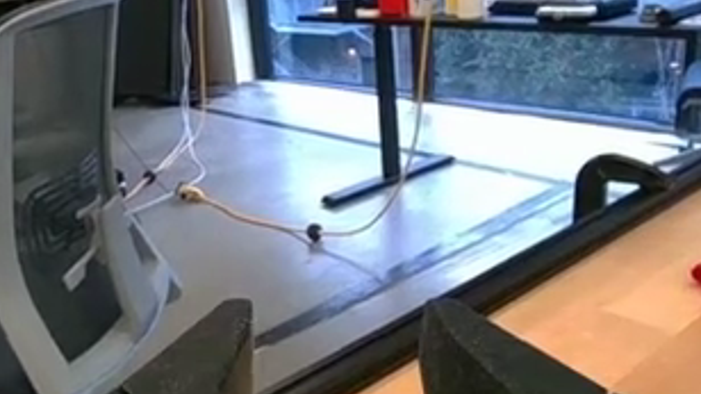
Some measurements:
Q: Where along the depth axis is the office chair at (30, 224), counting from the camera? (in m) Answer in a sentence.
A: The distance from the camera to the office chair at (30, 224) is 1.12 m.
Q: Of the two, pixel (240, 215) and pixel (403, 263), which is closest to the camera? Answer in a sentence.
A: Of pixel (240, 215) and pixel (403, 263), the camera is closer to pixel (403, 263).
Q: Pixel (492, 276) — depth? (in m) Answer in a sentence.
A: Pixel (492, 276) lies at roughly 0.53 m from the camera.
Q: Pixel (374, 210) vs pixel (567, 23): is the first one nearer the camera?
A: no
